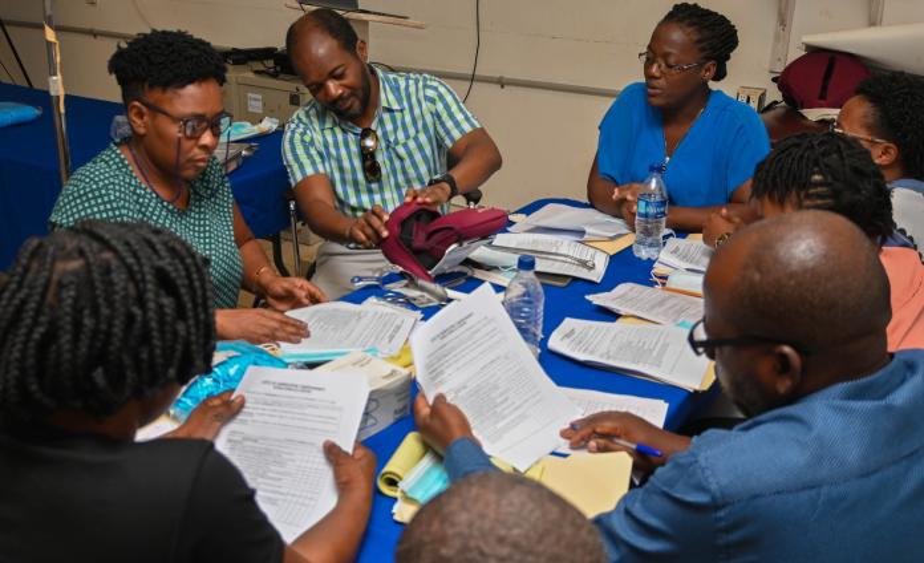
In the depth comparison of the blue pen at [628, 444] and the spot at pixel [842, 464], the closer one is the spot at pixel [842, 464].
Along the camera's viewing axis, the blue plastic bag at [222, 376] is 1.87 m out.
Looking through the camera, the white paper document at [491, 379] is about 1.88 m away.
The camera is separated from the black-framed glasses at [712, 344] by 1.61 m.
In this photo, of the plastic water bottle at [526, 302] and the spot at pixel [764, 268], the one closer to the camera is the spot at pixel [764, 268].
The picture puts the spot at pixel [450, 433] at a depth of 1.74 m.
